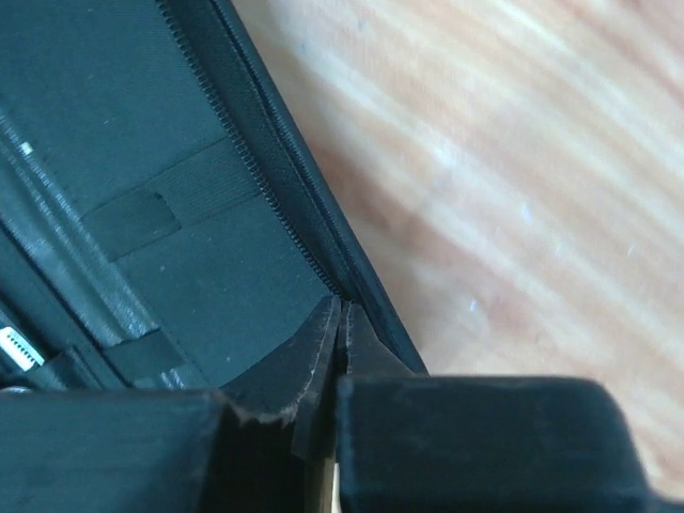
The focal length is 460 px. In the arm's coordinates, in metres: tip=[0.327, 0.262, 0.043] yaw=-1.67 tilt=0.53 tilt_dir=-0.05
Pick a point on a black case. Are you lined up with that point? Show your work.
Black case: at (120, 186)
Spot straight below the gripper: (345, 284)
Error right in the image ≈ -0.080 m
Error up in the image ≈ 0.036 m
Image right, in the arm's axes = (cos(yaw), sin(yaw)) = (cos(-1.67), sin(-1.67)) = (-0.099, -0.995)
Image up, in the arm's axes = (-sin(yaw), cos(yaw)) = (0.995, -0.099)
Move = error right × image right + error up × image up = -0.080 × (-0.099, -0.995) + 0.036 × (0.995, -0.099) = (0.044, 0.076) m
Goal = tip + move = (0.327, 0.262) + (0.044, 0.076) = (0.371, 0.338) m
Distance to move = √(0.044² + 0.076²) = 0.088 m
Lined up (within 0.02 m)? 0.088 ≥ 0.02, so no
